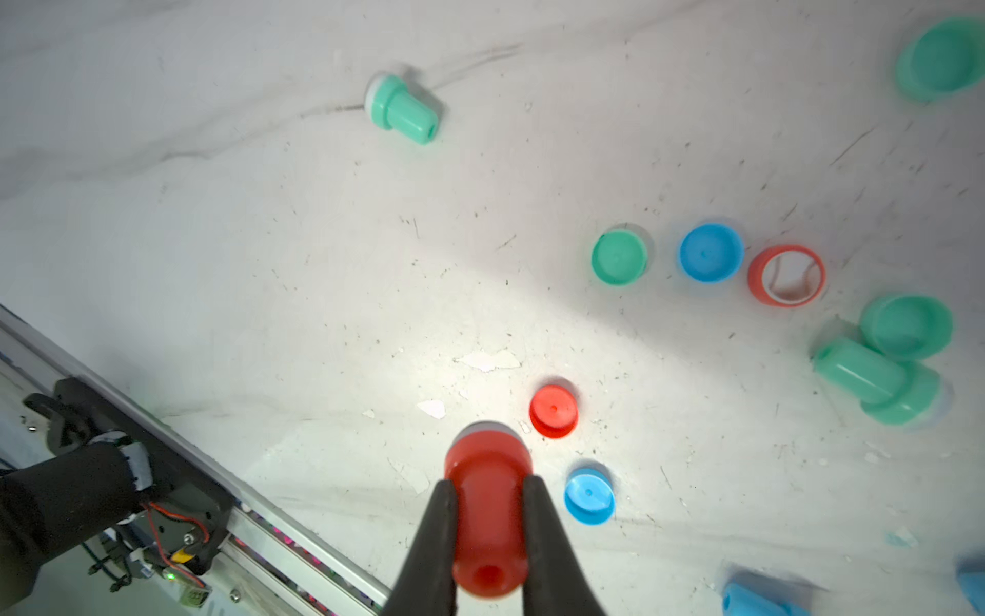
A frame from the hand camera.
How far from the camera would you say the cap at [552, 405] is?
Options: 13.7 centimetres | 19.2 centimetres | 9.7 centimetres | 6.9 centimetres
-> 19.2 centimetres
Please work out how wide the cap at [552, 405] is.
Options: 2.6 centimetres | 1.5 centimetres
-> 2.6 centimetres
